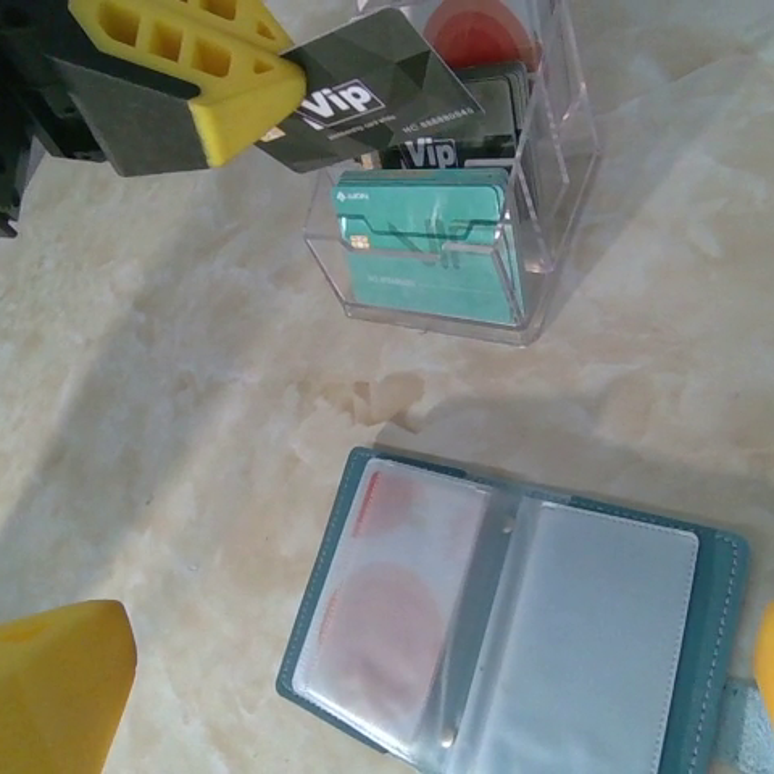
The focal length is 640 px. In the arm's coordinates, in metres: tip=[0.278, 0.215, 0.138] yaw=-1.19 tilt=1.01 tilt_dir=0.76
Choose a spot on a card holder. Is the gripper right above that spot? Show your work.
Card holder: pixel (521, 621)
Where the gripper would land: (648, 665)
Gap right in the picture ~ -0.039 m
Gap up in the picture ~ 0.015 m
Picture right, in the arm's axes = (cos(yaw), sin(yaw)) = (cos(-1.19), sin(-1.19)) = (0.372, -0.928)
Picture up, in the arm's axes = (-sin(yaw), cos(yaw)) = (0.928, 0.372)
Move = gap right * picture right + gap up * picture up = -0.039 * (0.372, -0.928) + 0.015 * (0.928, 0.372) = (-0.001, 0.042) m
Target = tip + move = (0.278, 0.215) + (-0.001, 0.042) = (0.277, 0.257) m
Length of the move = sqrt((-0.001)**2 + 0.042**2) = 0.042 m
Lined up (within 0.02 m)? 0.042 >= 0.02, so no
